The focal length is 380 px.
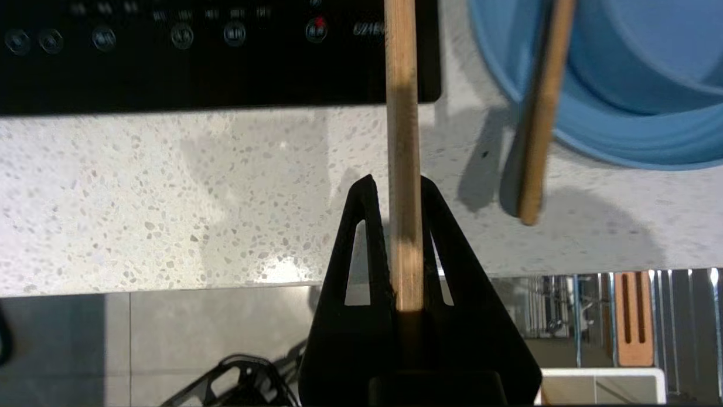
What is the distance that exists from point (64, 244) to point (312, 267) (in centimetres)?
15.3

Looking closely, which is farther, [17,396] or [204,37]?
[17,396]

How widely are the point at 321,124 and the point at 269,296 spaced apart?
906 millimetres

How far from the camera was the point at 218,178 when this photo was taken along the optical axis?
0.227m

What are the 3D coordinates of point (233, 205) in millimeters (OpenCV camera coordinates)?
(-77, 1, 225)

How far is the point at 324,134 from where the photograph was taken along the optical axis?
0.732 feet

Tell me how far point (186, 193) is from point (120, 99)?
0.221 ft

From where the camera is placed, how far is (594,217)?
0.207 metres

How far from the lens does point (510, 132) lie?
212 mm

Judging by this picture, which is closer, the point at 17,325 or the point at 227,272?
the point at 227,272

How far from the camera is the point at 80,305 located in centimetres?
105.8

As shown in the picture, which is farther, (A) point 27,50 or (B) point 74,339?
(B) point 74,339

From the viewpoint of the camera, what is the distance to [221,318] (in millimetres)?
1047

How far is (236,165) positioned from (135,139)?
0.067 m

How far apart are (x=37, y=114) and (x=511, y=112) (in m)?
0.279

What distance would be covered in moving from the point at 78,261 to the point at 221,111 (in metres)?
0.125

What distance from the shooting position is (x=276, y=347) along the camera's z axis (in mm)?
1035

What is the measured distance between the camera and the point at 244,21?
222mm

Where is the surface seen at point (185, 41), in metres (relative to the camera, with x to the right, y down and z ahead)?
(-0.105, -0.096, 0.223)

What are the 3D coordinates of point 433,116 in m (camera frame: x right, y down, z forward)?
(0.040, -0.049, 0.217)

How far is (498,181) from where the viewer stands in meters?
0.210
